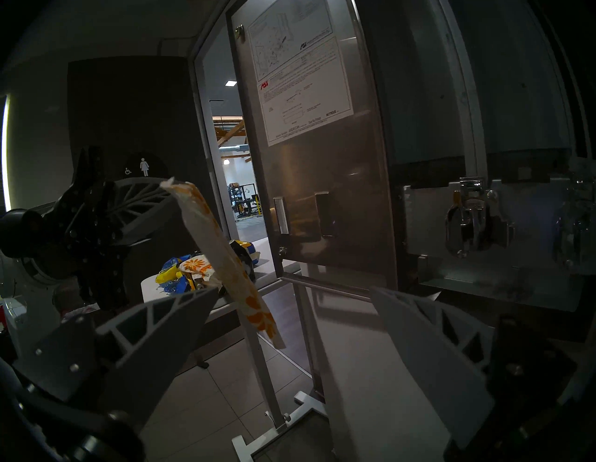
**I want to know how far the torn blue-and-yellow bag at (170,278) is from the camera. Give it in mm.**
The torn blue-and-yellow bag at (170,278) sits about 604 mm away.

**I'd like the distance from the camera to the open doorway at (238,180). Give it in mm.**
4344 mm, roughly.

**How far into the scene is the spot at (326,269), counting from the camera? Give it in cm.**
The spot at (326,269) sits about 53.4 cm away.

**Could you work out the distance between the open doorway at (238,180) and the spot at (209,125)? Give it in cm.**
Straight line: 262.3 cm.

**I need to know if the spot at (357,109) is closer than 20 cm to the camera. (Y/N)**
N

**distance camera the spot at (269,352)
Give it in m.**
Somewhere near 1.737 m.

